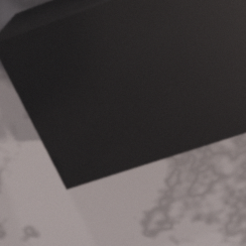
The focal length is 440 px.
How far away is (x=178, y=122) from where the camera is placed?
18.3 centimetres

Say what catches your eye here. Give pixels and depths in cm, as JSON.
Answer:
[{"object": "box", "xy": [183, 49], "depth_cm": 16.8}]

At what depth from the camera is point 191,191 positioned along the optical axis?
256 millimetres

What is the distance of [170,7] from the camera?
161 millimetres

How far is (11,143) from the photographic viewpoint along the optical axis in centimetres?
24.0
